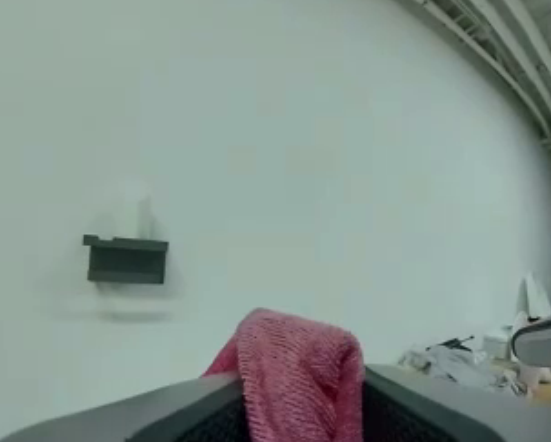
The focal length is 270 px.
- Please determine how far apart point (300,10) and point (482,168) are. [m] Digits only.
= 1.31
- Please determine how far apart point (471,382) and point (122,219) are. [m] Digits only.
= 1.00
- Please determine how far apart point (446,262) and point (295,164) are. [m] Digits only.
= 0.84
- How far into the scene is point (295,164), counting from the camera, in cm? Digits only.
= 79
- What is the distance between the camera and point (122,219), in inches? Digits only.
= 21
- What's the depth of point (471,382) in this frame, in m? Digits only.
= 0.60
